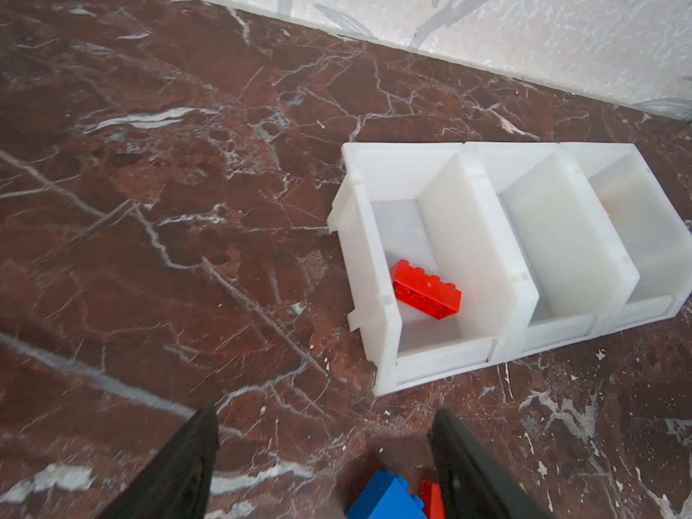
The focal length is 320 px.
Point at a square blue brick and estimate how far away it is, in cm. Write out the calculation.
Pixel: (383, 509)
Endpoints: (355, 500), (421, 500)
Size in pixels = 421 − 355 = 66 px
Actual size ≈ 4.6 cm
Depth = focal length × actual size ÷ size in pixels = 320 × 4.6 ÷ 66 = 22.3 cm
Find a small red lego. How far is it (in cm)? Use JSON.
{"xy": [421, 289], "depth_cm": 27.7}
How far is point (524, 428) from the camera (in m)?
0.289
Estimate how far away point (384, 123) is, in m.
0.393
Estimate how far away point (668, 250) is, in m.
0.340
